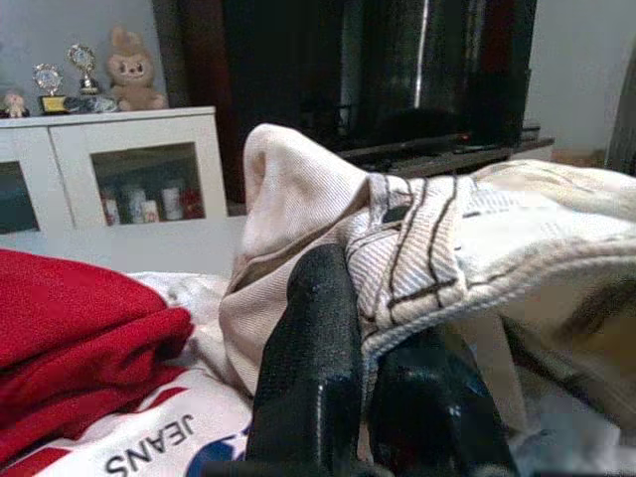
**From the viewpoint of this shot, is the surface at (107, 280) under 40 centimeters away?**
Yes.

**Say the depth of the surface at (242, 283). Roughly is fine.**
16 centimeters.

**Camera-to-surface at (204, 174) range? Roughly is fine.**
110 centimeters.

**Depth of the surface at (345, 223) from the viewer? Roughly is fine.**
9 centimeters.

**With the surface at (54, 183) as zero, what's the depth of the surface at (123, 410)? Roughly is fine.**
-72 centimeters.

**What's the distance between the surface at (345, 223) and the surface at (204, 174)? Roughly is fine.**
107 centimeters.

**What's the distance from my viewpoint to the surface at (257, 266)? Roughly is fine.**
15 centimeters.

